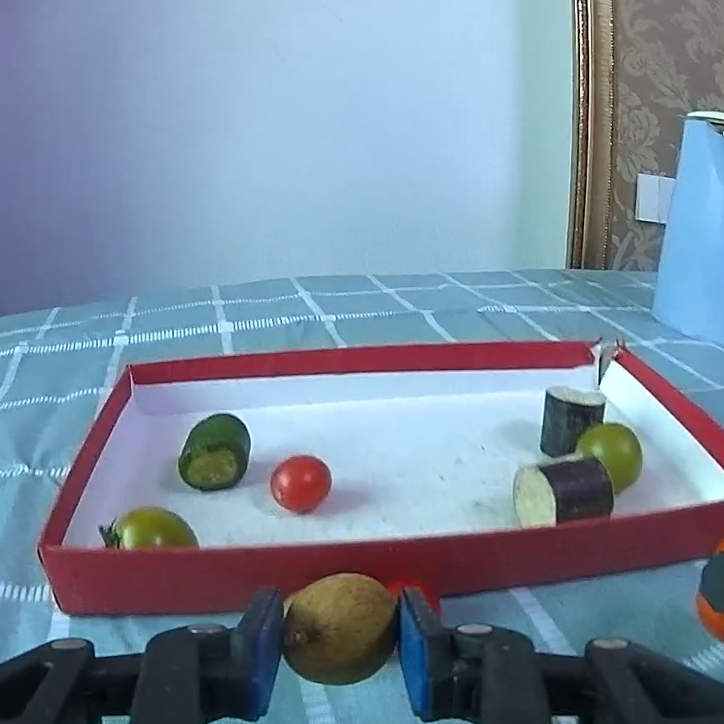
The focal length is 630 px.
Which way, leftward or rightward in the camera's view, must the green tomato located at (613,443) be slid to knock into the brown kiwi?
Leftward.
Seen from the camera, does reaching the green tomato located at (613,443) from its right put the hand between the brown kiwi and the green tomato located at (613,443)?
No.
If a flash went off at the camera, which object would its light reach first, the red tomato located at (301,480) or the brown kiwi?
The brown kiwi.
